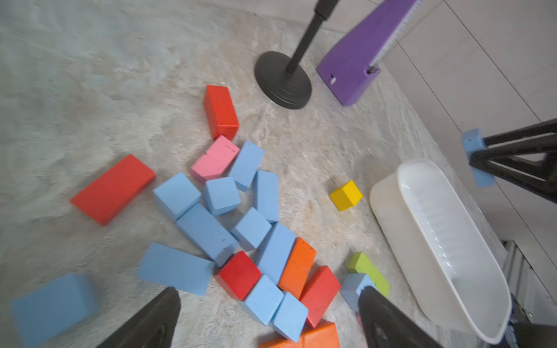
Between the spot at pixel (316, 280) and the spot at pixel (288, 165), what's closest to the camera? The spot at pixel (316, 280)
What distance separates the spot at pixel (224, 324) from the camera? About 179 mm
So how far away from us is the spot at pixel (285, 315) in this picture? About 178 mm
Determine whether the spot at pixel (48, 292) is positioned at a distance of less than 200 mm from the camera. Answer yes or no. Yes
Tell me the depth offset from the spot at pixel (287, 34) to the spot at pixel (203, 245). About -235 mm
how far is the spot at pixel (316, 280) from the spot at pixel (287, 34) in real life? About 446 mm
